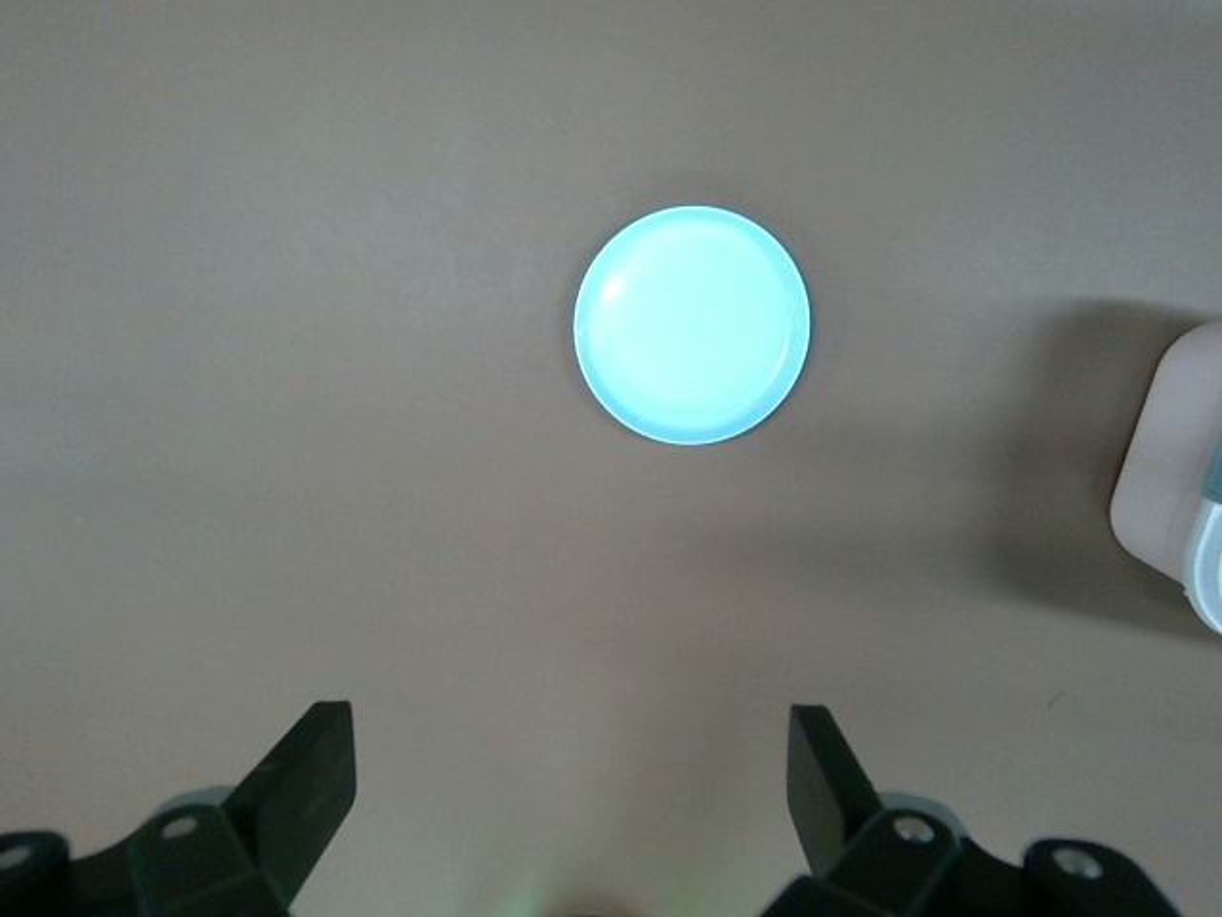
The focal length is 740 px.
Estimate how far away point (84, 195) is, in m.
0.61
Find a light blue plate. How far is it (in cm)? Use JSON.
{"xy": [694, 306], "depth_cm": 59.3}
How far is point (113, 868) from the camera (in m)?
0.10
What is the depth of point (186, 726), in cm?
69.2
